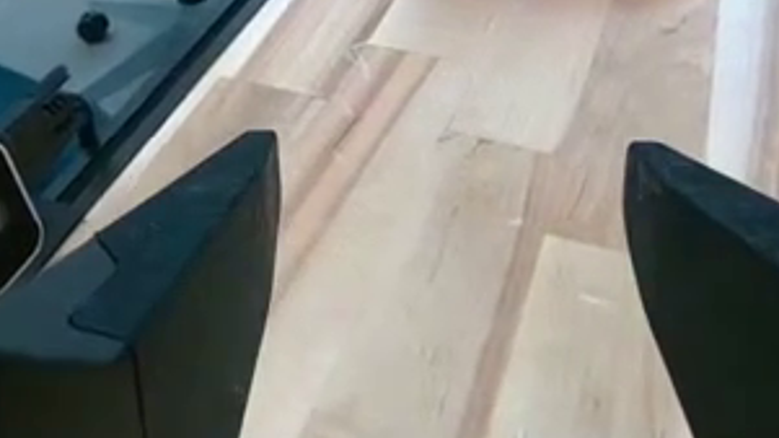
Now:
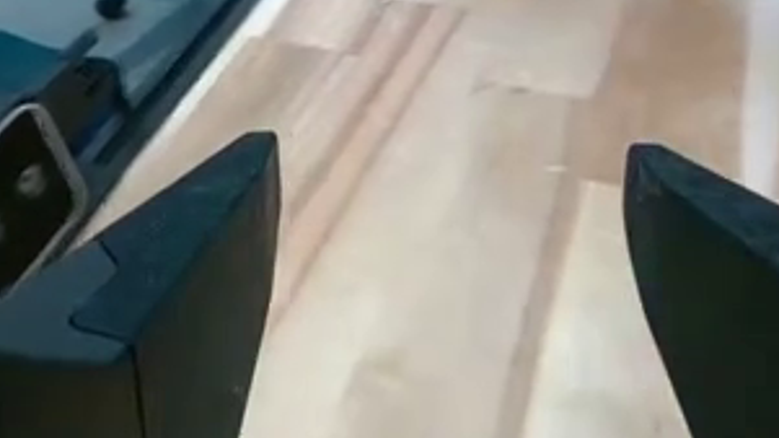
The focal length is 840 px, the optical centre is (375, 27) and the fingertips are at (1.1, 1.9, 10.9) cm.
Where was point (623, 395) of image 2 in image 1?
out of view
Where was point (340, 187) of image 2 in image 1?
[303, 235]
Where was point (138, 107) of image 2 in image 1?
[106, 143]
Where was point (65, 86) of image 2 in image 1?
[31, 124]
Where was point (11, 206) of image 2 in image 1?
out of view
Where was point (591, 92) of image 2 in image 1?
[555, 146]
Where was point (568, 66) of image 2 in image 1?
[533, 119]
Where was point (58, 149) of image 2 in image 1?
[20, 186]
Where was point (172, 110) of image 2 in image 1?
[140, 148]
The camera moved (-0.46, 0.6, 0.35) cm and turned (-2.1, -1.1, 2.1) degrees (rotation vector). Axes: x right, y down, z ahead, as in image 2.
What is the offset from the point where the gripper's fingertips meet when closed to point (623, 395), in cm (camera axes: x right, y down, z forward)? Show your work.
Same point in image 1: out of view, so can't triangulate
Estimated depth ~ 19.9 cm
Right of the camera = (x - centre x) * depth / focal length = (623 - 375) * 19.9 / 840 = 5.9 cm
Down from the camera = (y - centre y) * depth / focal length = (395 - 27) * 19.9 / 840 = 8.7 cm
From the fingertips = (right, down, depth) - fingertips = (5.9, 8.7, 19.9) - (1.1, 1.9, 10.9) = (4.8, 6.8, 9.0) cm
Between the fingers? no
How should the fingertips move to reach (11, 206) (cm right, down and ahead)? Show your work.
Same point in image 1: out of view, so can't triangulate
Estimated depth ~ 22.1 cm
Right of the camera = (x - centre x) * depth / focal length = (11 - 375) * 22.1 / 840 = -9.6 cm
Down from the camera = (y - centre y) * depth / focal length = (206 - 27) * 22.1 / 840 = 4.7 cm
From the fingertips = (right, down, depth) - fingertips = (-9.6, 4.7, 22.1) - (1.1, 1.9, 10.9) = (-10.7, 2.8, 11.2) cm
Between the fingers? no
